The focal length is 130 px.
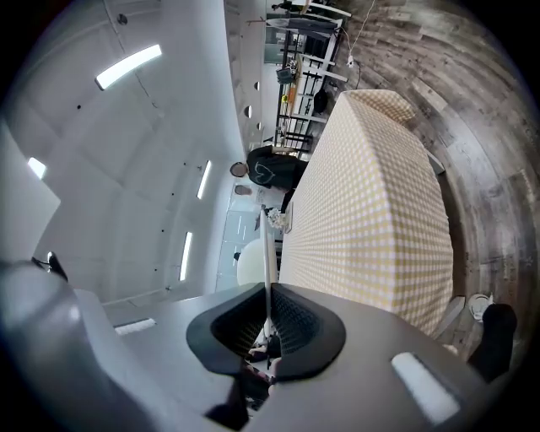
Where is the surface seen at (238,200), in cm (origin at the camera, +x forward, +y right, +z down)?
(438.8, -113.5, -64.1)

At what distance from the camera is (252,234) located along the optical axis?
4039 millimetres

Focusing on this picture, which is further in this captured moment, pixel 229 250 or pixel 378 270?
pixel 229 250

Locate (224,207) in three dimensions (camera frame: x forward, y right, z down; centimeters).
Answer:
(429.2, -162.4, -37.0)

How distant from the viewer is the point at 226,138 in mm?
3820

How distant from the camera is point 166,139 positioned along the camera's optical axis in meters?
2.399

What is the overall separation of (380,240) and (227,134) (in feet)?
15.539

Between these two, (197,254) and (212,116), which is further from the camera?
(197,254)

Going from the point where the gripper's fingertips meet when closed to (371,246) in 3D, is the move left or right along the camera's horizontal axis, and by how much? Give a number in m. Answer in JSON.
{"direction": "right", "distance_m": 0.195}

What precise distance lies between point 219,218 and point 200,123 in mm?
3179

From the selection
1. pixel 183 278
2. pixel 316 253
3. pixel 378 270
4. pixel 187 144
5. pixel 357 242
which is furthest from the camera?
pixel 187 144

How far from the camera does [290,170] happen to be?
1.597m

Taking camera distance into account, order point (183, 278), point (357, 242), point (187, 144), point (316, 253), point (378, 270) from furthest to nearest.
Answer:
point (187, 144), point (183, 278), point (316, 253), point (357, 242), point (378, 270)

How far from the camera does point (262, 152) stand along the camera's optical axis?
1.645m

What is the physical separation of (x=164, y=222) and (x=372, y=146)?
4.007 metres

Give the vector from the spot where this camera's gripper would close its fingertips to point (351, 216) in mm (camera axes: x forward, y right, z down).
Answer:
(171, 201, -58)

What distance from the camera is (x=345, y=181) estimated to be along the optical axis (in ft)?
1.031

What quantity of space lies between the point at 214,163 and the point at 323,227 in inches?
216.76

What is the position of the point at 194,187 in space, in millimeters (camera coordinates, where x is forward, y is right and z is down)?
(3949, -2615, -1062)

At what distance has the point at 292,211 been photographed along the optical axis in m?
1.041

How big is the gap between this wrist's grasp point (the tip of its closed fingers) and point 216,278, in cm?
430.4

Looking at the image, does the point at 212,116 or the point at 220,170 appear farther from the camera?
the point at 220,170

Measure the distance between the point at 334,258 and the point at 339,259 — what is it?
27 millimetres

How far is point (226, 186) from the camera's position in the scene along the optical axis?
14.870 feet

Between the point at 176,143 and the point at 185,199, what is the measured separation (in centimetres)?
167.8

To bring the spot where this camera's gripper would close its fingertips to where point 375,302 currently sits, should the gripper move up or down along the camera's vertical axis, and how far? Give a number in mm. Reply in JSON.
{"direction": "down", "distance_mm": 90}

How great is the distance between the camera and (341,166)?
339mm
